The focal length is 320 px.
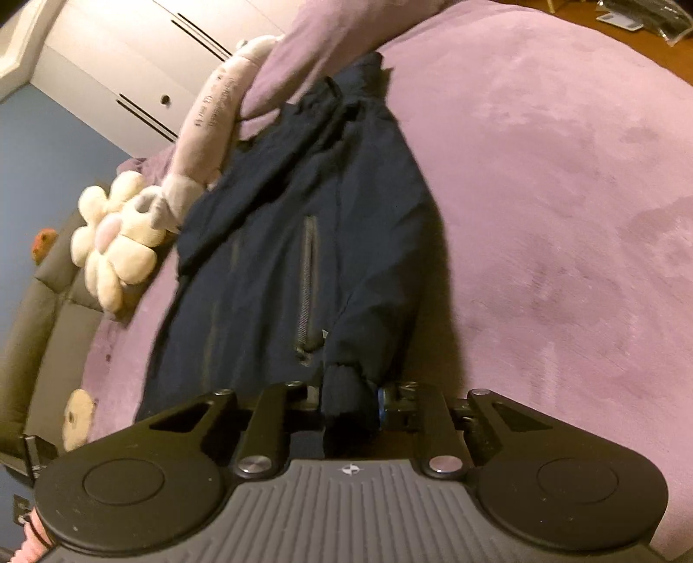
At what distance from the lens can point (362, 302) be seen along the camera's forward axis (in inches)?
5.81

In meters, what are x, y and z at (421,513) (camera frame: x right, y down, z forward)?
(0.012, 0.036, 0.044)

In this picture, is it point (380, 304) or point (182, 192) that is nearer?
point (380, 304)

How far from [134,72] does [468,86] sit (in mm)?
2540

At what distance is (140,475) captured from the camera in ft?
0.150

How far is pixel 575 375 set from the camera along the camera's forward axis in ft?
0.376

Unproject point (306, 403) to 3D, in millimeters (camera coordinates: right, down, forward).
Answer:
(-14, 34, 96)

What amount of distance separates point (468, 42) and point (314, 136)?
10.26 inches

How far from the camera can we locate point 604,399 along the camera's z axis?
0.333 ft

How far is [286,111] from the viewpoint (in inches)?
23.61

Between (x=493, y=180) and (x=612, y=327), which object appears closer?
(x=612, y=327)

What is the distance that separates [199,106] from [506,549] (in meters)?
0.944

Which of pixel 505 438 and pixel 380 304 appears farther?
pixel 380 304

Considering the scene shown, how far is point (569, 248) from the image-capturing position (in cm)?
14.0

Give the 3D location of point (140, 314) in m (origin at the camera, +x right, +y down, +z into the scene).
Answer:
(-0.674, 0.059, 0.874)

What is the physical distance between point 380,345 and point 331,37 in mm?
678

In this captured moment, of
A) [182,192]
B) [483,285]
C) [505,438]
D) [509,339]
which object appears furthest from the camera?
[182,192]

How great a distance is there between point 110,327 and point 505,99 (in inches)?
59.17

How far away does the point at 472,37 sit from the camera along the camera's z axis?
0.324m

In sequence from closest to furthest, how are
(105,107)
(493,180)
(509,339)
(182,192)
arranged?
(509,339) → (493,180) → (182,192) → (105,107)

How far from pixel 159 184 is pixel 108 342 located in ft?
2.207

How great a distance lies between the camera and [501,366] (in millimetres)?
141

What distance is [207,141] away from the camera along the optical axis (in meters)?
0.710
